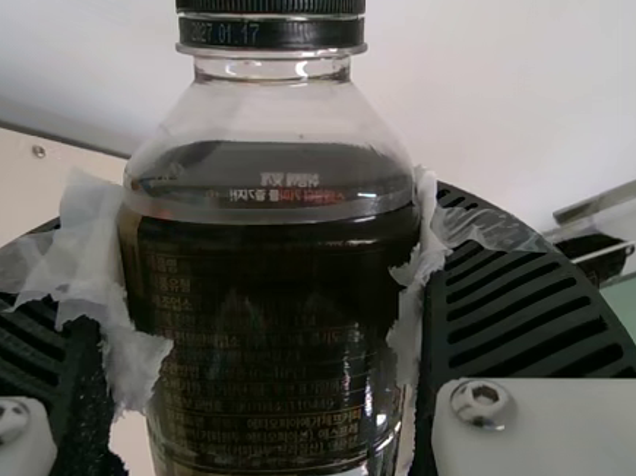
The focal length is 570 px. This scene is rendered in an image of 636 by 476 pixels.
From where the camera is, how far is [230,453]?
10.5 centimetres

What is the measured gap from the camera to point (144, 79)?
594 mm

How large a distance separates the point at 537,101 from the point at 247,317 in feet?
2.700

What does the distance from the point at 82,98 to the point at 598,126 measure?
2.702ft

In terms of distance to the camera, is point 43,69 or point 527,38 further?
point 527,38

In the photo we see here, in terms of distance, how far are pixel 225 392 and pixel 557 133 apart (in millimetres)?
968

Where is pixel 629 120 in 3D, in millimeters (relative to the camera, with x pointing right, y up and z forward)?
(542, 205, 972)

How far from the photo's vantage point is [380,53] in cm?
62.7

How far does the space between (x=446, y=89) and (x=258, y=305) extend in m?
0.686

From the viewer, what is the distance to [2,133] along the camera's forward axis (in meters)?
0.543

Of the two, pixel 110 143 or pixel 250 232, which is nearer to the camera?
pixel 250 232

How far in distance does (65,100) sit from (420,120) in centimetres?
45.5

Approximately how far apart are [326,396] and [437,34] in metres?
0.589

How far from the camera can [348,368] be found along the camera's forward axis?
0.336ft

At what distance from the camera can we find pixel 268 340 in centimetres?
9.8

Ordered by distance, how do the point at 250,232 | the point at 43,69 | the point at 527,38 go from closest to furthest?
the point at 250,232, the point at 43,69, the point at 527,38

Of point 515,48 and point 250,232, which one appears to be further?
point 515,48

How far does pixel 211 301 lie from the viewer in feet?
0.315

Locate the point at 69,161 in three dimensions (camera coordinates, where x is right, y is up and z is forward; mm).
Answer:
(-268, 83, 609)

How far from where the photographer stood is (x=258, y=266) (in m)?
0.093

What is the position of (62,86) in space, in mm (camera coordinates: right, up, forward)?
(-261, 154, 570)

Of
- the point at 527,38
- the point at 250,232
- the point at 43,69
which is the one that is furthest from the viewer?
the point at 527,38

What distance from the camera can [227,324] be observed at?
9.7cm
